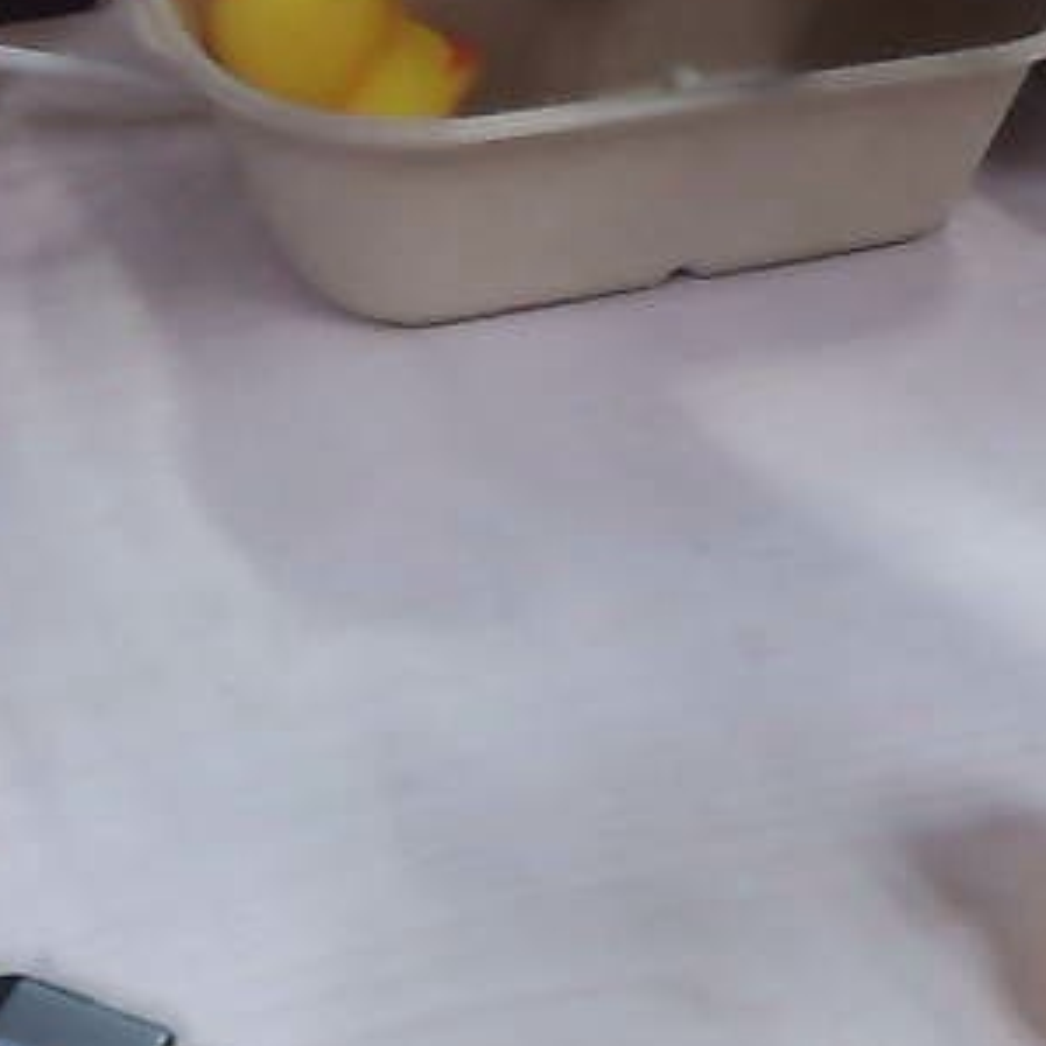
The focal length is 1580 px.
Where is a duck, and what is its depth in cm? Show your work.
Pixel: (320, 15)
Endpoints: (176, 6), (434, 29)
Span in the image = sqrt((434 - 176)^2 + (29 - 6)^2) = 259 px
True span: about 5.4 cm
Distance = focal length * true span / span in the image = 1580 * 5.4 / 259 = 32.9 cm
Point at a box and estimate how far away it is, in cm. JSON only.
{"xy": [606, 225], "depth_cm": 30.5}
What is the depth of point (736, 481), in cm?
28.8
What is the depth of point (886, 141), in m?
0.313
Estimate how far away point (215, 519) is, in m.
0.271
